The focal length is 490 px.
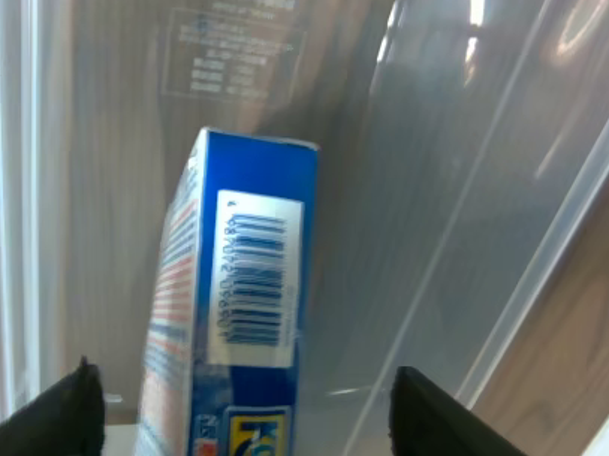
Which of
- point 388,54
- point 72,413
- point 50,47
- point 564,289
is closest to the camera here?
point 72,413

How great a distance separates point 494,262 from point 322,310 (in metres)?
0.102

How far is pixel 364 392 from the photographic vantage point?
0.308 meters

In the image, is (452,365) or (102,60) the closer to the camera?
(102,60)

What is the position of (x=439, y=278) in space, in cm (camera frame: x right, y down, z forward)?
(7.2, 2.8, 27.6)

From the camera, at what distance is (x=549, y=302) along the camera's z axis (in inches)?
12.74

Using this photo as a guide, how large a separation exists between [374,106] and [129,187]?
10.6cm

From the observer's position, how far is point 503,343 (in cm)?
33.0

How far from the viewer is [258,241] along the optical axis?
3.87 inches

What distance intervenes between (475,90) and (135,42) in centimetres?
14.4

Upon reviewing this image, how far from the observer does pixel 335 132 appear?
20.5 cm

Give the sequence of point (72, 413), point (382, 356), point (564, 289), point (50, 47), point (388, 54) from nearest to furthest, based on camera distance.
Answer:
1. point (72, 413)
2. point (50, 47)
3. point (388, 54)
4. point (382, 356)
5. point (564, 289)

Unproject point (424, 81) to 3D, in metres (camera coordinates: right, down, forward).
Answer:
(0.049, -0.061, 0.208)

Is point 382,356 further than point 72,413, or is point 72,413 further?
point 382,356

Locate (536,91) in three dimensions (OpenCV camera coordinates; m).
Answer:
(0.104, -0.061, 0.231)

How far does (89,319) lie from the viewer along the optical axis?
0.209 metres

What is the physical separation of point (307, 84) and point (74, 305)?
0.449 ft

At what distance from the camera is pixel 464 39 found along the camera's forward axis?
205 mm

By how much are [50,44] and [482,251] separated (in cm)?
23.1

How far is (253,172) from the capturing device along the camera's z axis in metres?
0.101

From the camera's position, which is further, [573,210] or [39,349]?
[573,210]

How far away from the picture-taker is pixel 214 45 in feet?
0.556

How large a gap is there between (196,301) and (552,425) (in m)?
0.416
